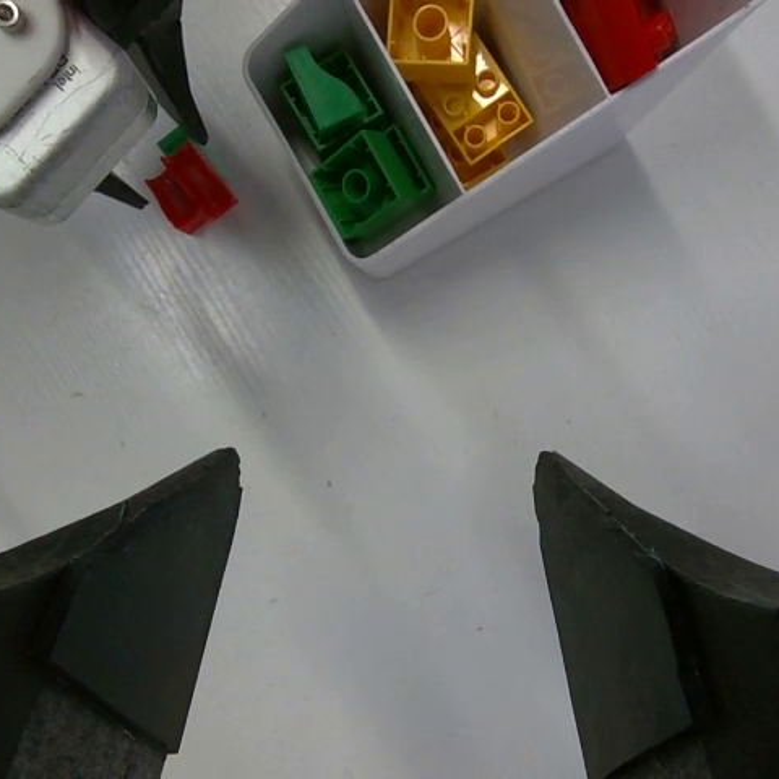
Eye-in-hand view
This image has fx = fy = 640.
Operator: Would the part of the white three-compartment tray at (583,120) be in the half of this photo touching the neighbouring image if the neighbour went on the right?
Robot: Yes.
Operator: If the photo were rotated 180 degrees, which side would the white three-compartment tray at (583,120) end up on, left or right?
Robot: Left.
